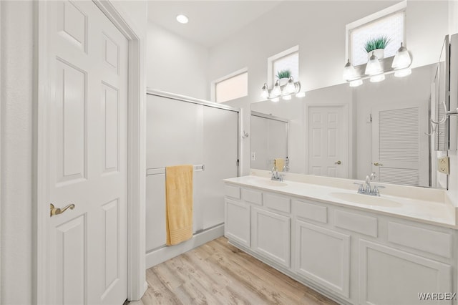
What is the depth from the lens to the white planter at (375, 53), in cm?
177.1
